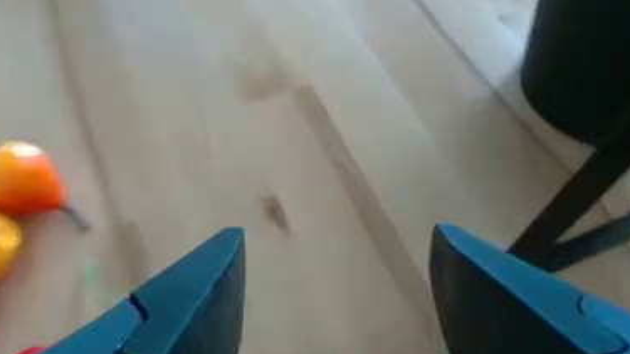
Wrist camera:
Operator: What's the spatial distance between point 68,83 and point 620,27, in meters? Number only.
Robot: 0.266
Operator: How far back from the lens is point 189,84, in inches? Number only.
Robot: 11.6
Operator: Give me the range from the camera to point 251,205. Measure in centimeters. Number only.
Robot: 25.6
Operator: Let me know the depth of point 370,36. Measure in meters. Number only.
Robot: 0.324
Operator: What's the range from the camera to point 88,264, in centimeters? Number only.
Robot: 23.4
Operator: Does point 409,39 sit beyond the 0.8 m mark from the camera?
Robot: no
